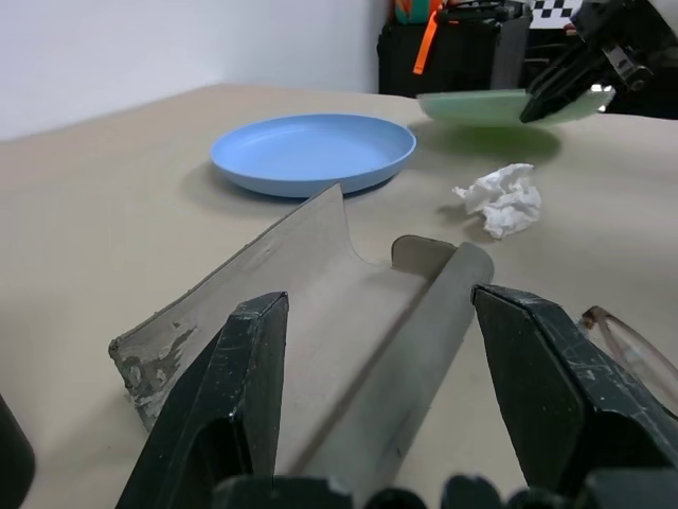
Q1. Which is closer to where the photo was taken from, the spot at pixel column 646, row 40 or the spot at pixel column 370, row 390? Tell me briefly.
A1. Looks like the spot at pixel column 370, row 390.

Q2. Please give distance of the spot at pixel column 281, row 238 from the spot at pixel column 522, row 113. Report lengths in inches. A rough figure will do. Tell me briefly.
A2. Roughly 12 in in a straight line.

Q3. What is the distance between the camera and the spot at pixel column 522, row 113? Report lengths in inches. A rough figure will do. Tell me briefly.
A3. I'd estimate 15 in.

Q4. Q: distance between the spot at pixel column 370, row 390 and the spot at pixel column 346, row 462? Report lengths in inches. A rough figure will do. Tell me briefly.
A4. ~1 in

